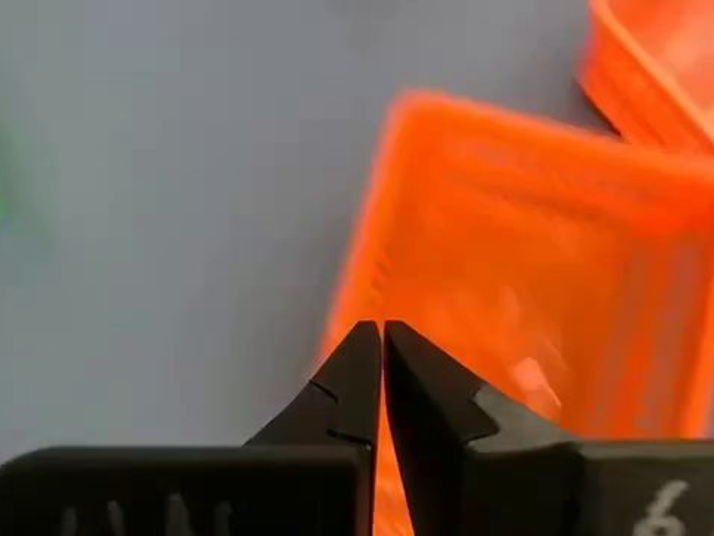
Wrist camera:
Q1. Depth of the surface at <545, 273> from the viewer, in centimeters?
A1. The depth is 20.0 cm.

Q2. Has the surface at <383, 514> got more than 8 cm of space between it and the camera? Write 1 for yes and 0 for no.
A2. 1

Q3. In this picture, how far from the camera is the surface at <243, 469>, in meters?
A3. Around 0.035 m.

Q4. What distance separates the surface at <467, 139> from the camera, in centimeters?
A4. The camera is 16.6 cm from the surface at <467, 139>.

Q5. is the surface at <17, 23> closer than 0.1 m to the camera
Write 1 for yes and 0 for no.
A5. 0

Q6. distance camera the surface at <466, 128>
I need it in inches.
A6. It's about 6.3 in away.

